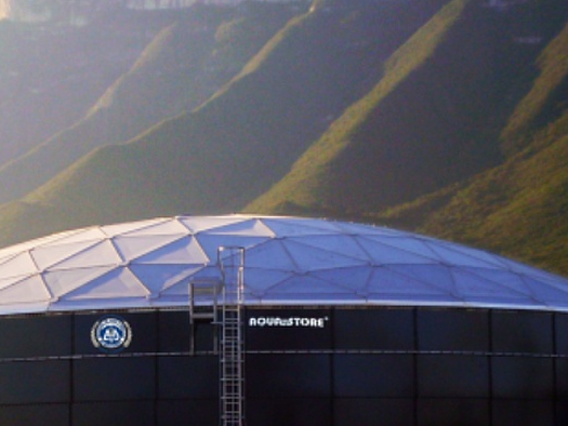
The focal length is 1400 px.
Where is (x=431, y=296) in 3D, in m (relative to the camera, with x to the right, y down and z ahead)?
(3.85, 2.20, 36.84)

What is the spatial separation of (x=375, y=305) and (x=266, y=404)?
380 cm

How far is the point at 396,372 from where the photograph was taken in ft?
118

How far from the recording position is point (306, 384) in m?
35.6

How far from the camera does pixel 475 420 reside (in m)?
36.4

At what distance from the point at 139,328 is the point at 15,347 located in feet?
10.9

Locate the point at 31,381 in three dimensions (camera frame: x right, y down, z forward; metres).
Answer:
(-6.50, 4.34, 35.91)

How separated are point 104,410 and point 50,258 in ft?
19.9

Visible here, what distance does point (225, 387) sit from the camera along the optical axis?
3508cm

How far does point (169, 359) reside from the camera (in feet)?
117

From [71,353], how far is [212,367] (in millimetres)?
3669

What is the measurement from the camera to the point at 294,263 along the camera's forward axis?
38248 mm

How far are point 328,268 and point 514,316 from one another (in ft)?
16.7

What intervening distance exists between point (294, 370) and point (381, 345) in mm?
2325

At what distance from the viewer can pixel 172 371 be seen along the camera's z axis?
1400 inches

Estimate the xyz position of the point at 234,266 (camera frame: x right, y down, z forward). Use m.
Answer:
(-1.34, 1.44, 37.68)

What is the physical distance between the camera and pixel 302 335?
35.7 metres

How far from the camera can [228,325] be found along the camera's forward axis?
35.5 meters
